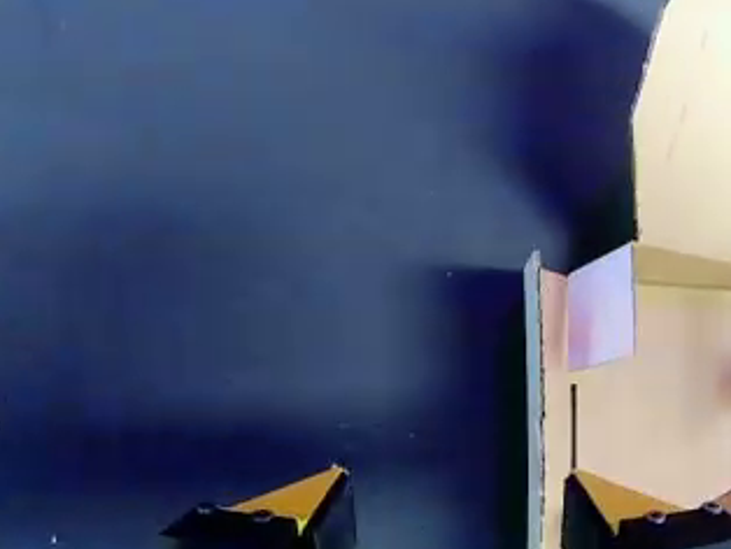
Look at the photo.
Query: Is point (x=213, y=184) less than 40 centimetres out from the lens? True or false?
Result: True
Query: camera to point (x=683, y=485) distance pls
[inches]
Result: 8.3 inches
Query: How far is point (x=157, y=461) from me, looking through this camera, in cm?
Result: 13.5 centimetres
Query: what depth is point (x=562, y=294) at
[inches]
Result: 7.4 inches
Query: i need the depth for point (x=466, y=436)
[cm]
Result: 17.2 centimetres
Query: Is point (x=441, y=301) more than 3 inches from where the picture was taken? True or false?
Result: True
